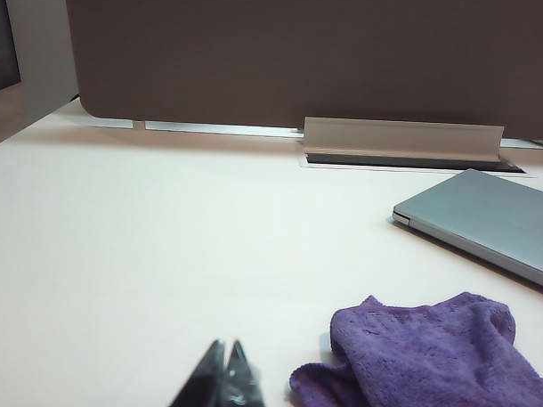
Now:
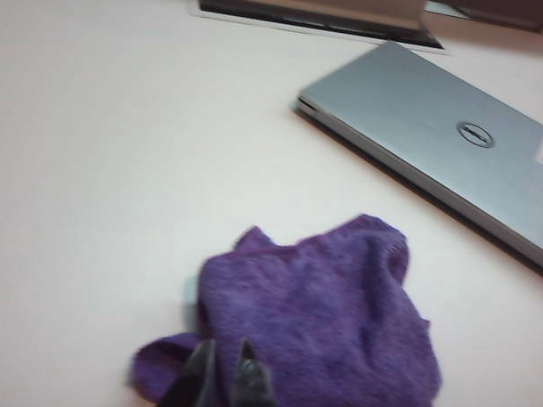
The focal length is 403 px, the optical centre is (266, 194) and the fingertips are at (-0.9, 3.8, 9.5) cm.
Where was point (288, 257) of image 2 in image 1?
[402, 318]
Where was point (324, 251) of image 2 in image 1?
[434, 318]
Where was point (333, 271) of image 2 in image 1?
[444, 330]
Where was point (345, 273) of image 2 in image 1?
[455, 333]
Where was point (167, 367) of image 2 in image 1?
[316, 388]
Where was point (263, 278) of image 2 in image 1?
[382, 328]
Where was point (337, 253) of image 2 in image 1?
[446, 319]
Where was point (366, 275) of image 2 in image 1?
[474, 333]
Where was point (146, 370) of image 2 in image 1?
[299, 389]
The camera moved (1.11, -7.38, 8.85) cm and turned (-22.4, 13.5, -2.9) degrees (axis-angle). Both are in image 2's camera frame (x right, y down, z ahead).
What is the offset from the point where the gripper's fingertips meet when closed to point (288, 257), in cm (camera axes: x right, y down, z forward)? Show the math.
Same point in image 1: (402, 318)
Lens distortion: small
With the camera's turn undone = (402, 318) rotated by (22.4, -13.5, 2.9) degrees = (296, 158)
Shift in y = 158 − 257 = -99 px
Pixels from centre = 158 − 194 = -36 px
Depth = (focal length × move down − pixels from centre × move ahead) / shift = (403 × (-7.38) − (-36) × 8.85) / (-99) = (-2974.14 − (-318.6)) / (-99) = -2655.54 / (-99) = 26.8 cm
Right of the camera = (x − centre x) × depth / focal length = (288 − 266) × 26.8 / 403 = 1.5 cm
Down from the camera = (y − centre y) × depth / focal length = (257 − 194) × 26.8 / 403 = 4.2 cm
Offset = (right, down, depth) − fingertips = (1.5, 4.2, 26.8) − (-0.9, 3.8, 9.5) = (2.4, 0.4, 17.3) cm
Between the fingers? no
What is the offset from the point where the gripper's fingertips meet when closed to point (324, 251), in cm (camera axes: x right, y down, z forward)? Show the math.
Same point in image 1: (434, 318)
Lens distortion: small
With the camera's turn undone = (434, 318) rotated by (22.4, -13.5, 2.9) degrees = (323, 159)
Shift in y = 159 − 251 = -92 px
Pixels from centre = 159 − 194 = -35 px
Depth = (focal length × move down − pixels from centre × move ahead) / shift = (403 × (-7.38) − (-35) × 8.85) / (-92) = (-2974.14 − (-309.75)) / (-92) = -2664.39 / (-92) = 29.0 cm
Right of the camera = (x − centre x) × depth / focal length = (324 − 266) × 29.0 / 403 = 4.2 cm
Down from the camera = (y − centre y) × depth / focal length = (251 − 194) × 29.0 / 403 = 4.1 cm
Offset = (right, down, depth) − fingertips = (4.2, 4.1, 29.0) − (-0.9, 3.8, 9.5) = (5.1, 0.3, 19.5) cm
Between the fingers? no
